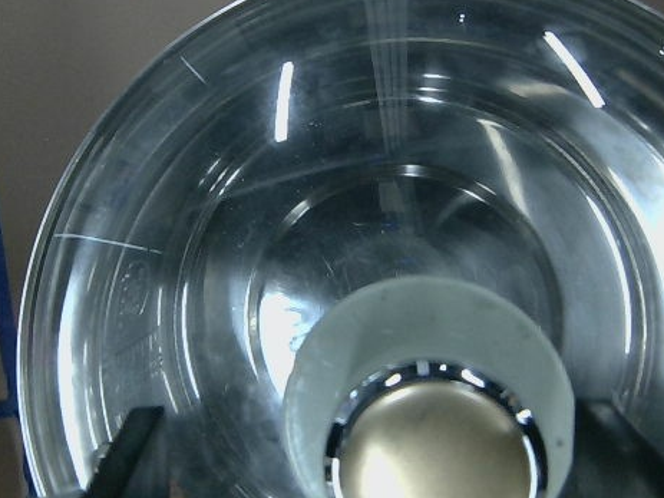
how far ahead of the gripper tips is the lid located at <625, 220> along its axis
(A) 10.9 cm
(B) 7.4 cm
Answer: B
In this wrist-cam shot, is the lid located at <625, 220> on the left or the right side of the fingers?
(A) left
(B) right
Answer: B
